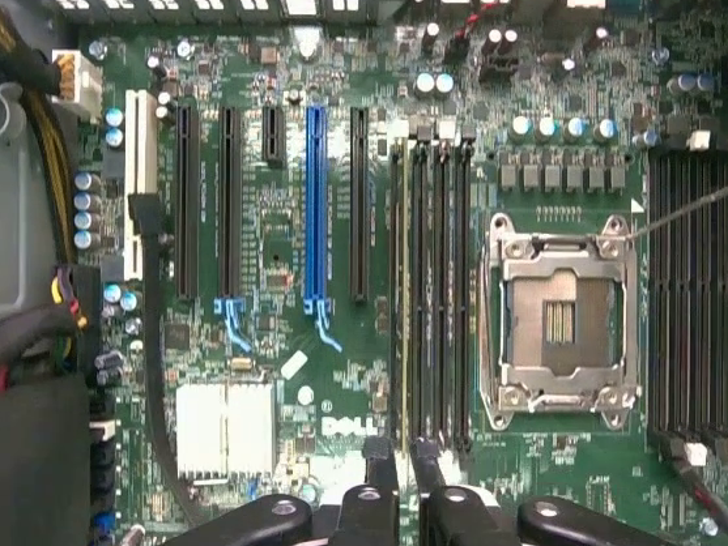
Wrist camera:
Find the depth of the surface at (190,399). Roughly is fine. It's 9 in away.
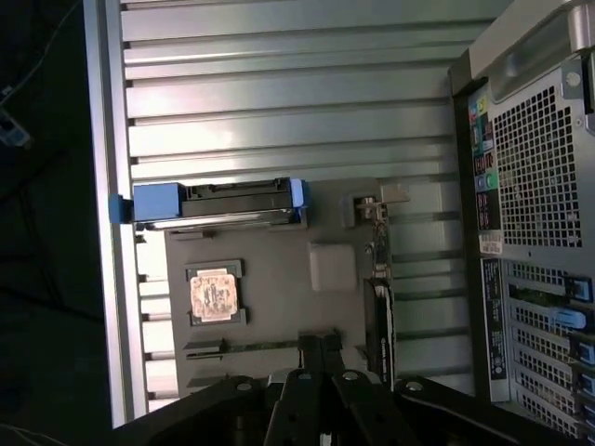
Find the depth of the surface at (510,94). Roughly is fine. It's 11 in away.
